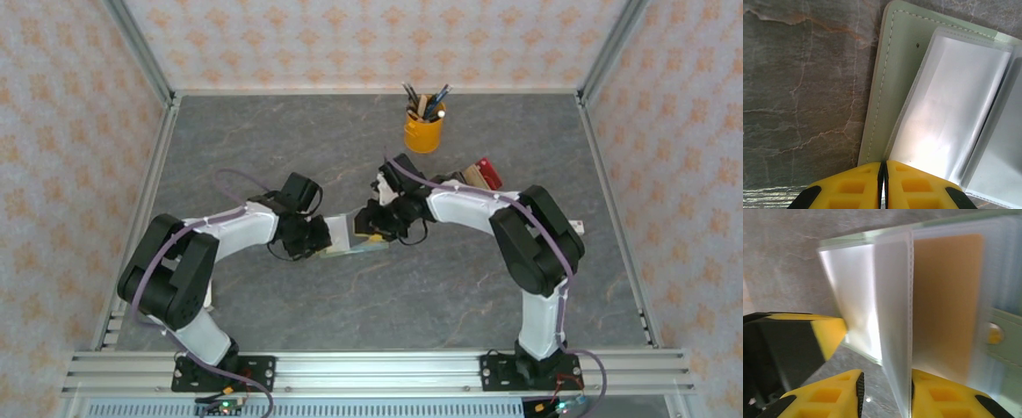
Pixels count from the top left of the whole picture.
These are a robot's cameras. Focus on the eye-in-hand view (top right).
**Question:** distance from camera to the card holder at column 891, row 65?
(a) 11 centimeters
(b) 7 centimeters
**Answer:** b

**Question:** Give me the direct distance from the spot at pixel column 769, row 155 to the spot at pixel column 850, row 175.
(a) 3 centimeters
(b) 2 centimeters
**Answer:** a

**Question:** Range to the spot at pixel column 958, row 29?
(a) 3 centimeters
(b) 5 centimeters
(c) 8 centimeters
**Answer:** c

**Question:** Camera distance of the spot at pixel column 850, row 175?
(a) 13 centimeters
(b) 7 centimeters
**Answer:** b

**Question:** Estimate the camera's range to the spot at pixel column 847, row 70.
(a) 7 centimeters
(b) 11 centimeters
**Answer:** a

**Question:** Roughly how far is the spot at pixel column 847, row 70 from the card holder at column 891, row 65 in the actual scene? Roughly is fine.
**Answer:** 2 centimeters

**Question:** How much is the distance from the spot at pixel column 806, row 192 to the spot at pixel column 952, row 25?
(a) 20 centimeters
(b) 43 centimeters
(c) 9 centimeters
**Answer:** c

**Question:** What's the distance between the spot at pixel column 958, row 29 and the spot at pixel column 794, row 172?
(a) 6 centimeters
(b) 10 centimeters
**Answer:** b

